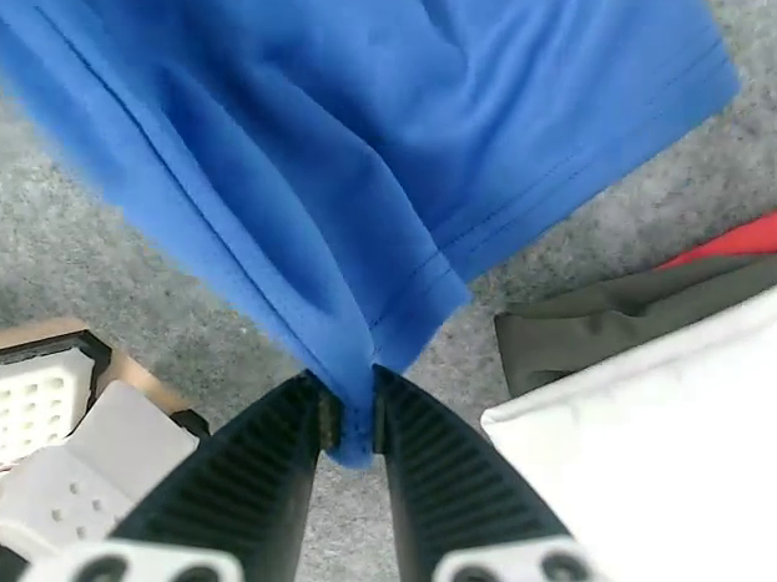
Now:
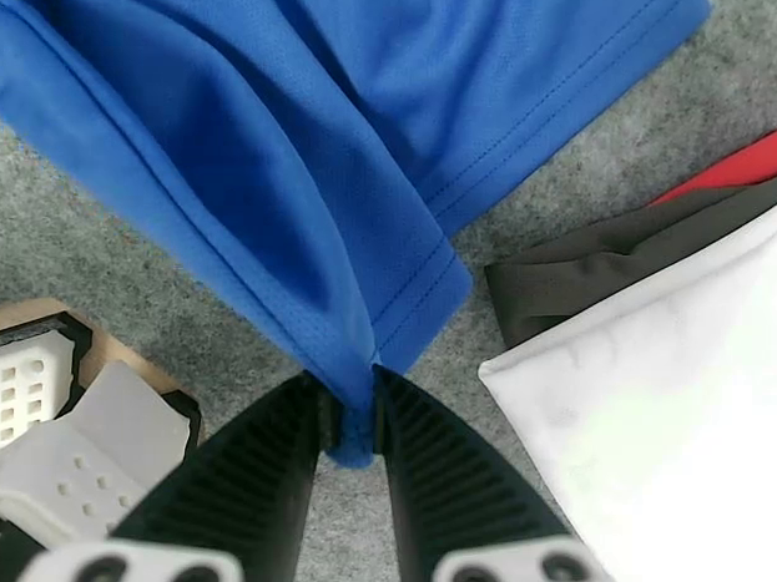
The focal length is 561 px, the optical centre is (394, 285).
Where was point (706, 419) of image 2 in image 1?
[701, 484]
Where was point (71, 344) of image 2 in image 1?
[91, 362]
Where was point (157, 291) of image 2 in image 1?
[176, 317]
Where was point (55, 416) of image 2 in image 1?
[69, 433]
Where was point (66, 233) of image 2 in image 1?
[93, 258]
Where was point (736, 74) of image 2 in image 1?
[761, 145]
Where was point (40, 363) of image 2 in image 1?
[60, 380]
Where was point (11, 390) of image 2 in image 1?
[32, 405]
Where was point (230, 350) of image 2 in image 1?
[242, 377]
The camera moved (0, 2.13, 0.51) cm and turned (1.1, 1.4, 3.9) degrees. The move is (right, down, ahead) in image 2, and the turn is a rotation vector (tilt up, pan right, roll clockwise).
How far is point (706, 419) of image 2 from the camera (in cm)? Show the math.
Match in image 1: (701, 484)
Lens distortion: small
Corrected for the turn = (701, 484) rotated by (-1.1, -1.4, -3.9) degrees = (698, 473)
Parallax in y = 473 - 419 = 54 px
Pixels from centre = 473 - 285 = 188 px
Depth = (focal length * move down - pixels from centre * move ahead) / parallax = (561 * 2.13 - 188 * 0.51) / 54 = (1194.93 - 95.88) / 54 = 1099.05 / 54 = 20.4 cm
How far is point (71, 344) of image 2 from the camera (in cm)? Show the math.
Match in image 1: (91, 362)
Lens distortion: small
Corrected for the turn = (91, 362) rotated by (-1.1, -1.4, -3.9) degrees = (78, 395)
Parallax in y = 395 - 344 = 51 px
Pixels from centre = 395 - 285 = 110 px
Depth = (focal length * move down - pixels from centre * move ahead) / parallax = (561 * 2.13 - 110 * 0.51) / 51 = (1194.93 - 56.1) / 51 = 1138.83 / 51 = 22.3 cm
